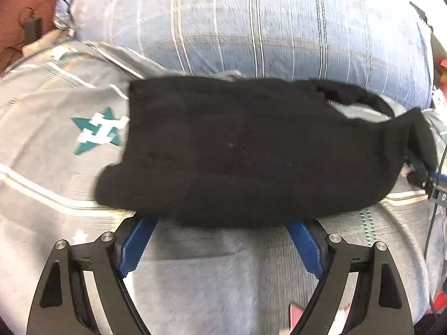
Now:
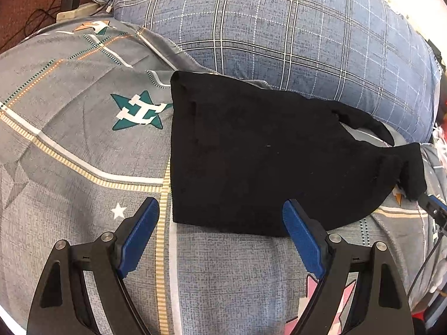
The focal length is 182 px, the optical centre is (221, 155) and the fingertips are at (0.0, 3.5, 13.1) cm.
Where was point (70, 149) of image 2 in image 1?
[36, 182]
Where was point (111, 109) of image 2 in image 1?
[73, 133]
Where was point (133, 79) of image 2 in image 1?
[93, 98]
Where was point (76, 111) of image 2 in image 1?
[39, 143]
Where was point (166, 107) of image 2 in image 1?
[128, 120]
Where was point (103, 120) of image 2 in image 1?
[65, 146]
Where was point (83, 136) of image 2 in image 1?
[47, 166]
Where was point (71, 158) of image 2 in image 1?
[38, 191]
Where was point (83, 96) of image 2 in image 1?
[45, 126]
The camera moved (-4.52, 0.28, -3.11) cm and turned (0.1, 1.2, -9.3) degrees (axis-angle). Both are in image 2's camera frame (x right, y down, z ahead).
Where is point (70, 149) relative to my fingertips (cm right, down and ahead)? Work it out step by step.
Same point in image 1: (36, 182)
Lens distortion: too large to triangulate
Depth ≈ 14.5 cm
Right of the camera ≈ -16.2 cm
Down from the camera ≈ -0.6 cm
Offset = (right, down, depth) - fingertips = (-16.2, -0.6, 14.5) - (0.0, 3.5, 13.1) = (-16.2, -4.1, 1.4) cm
Would the fingertips close on that exact spot? no
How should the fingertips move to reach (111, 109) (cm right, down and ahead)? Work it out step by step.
Same point in image 1: (73, 133)
Lens distortion: too large to triangulate
Depth ≈ 21.1 cm
Right of the camera ≈ -15.0 cm
Down from the camera ≈ -6.4 cm
Offset = (right, down, depth) - fingertips = (-15.0, -6.4, 21.1) - (0.0, 3.5, 13.1) = (-15.0, -9.9, 8.0) cm
Would the fingertips close on that exact spot? no
